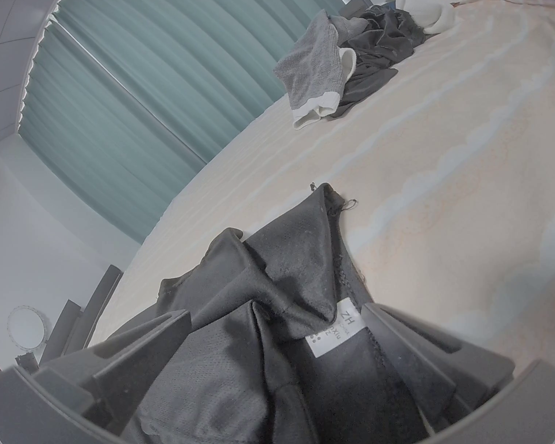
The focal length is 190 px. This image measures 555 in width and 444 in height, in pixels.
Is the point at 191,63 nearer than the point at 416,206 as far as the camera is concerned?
No

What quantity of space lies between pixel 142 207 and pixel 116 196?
35.3 cm

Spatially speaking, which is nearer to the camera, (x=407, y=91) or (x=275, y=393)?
(x=275, y=393)

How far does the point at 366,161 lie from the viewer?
144 millimetres

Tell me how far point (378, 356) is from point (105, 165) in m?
2.494

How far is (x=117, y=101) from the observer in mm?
1154

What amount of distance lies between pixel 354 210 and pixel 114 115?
2.128 meters

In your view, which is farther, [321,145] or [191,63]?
[191,63]

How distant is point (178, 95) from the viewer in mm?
1239

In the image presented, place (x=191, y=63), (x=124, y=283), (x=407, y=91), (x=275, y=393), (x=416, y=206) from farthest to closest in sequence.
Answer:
1. (x=191, y=63)
2. (x=124, y=283)
3. (x=407, y=91)
4. (x=416, y=206)
5. (x=275, y=393)

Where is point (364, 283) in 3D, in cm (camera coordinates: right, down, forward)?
(4.4, 3.1, 8.9)

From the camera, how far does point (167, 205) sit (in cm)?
194.5

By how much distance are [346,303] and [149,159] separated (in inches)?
81.53

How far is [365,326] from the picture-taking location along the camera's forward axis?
75 mm

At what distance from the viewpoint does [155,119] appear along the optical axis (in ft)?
4.388

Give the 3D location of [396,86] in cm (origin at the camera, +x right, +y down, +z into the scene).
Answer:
(15.3, -17.1, 18.6)

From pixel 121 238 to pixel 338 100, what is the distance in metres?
2.959

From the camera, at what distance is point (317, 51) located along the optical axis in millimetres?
234

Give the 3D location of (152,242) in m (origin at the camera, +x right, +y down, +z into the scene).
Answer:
(-0.539, 0.089, 0.725)

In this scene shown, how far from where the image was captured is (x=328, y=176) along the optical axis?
167 millimetres

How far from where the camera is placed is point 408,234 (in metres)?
0.087

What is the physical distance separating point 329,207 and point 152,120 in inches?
73.81

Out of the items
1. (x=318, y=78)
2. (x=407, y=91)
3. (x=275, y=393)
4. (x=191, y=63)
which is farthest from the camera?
(x=191, y=63)
